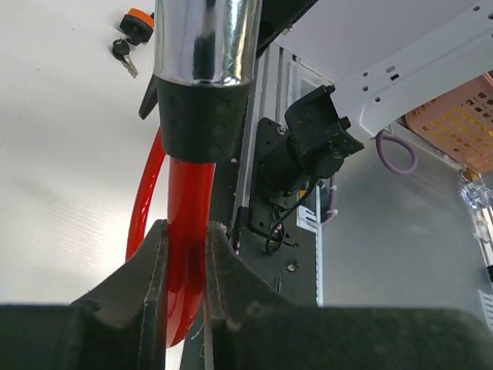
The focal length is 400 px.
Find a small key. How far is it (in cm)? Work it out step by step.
Position in the image: (121, 50)
Endpoints: (116, 41), (134, 77)
Apparent size = √((134 - 116)² + (77 - 41)²) = 40 px
True size ≈ 5.4 cm
Distance from the camera = focal length × true size / apparent size = 400 × 5.4 / 40 = 54.0 cm
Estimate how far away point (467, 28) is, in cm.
36.6
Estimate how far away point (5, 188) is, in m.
0.390
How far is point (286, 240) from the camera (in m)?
0.515
